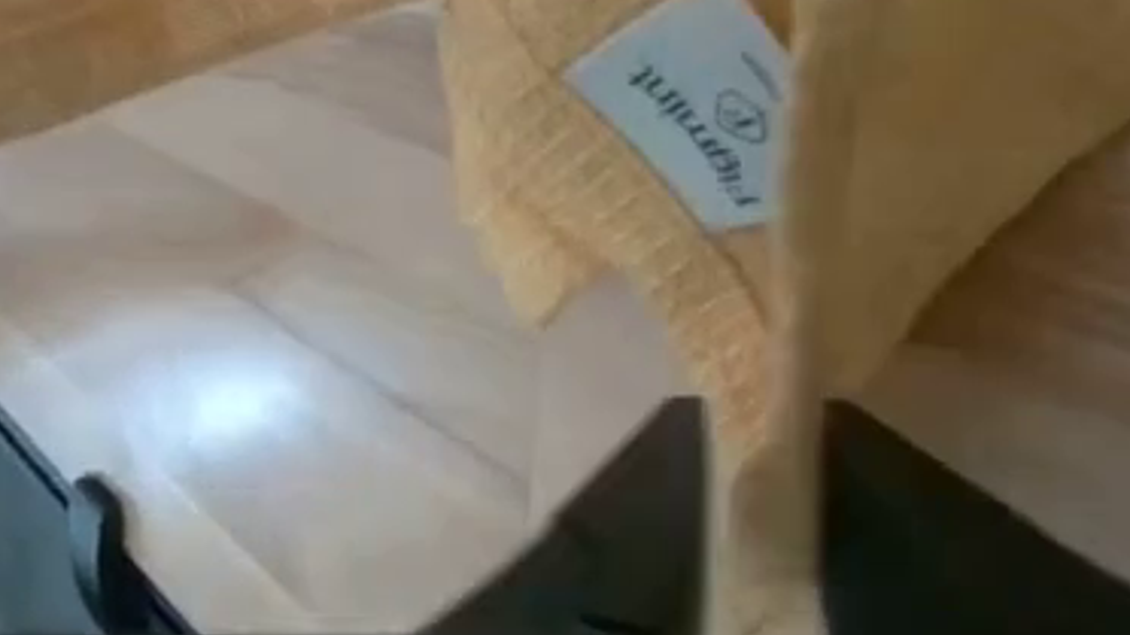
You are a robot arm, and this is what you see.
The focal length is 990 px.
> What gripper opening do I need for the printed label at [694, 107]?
2.1 cm
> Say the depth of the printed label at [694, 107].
10.5 cm
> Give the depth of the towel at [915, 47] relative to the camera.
9.4 cm
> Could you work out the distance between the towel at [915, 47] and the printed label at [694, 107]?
2.4 cm
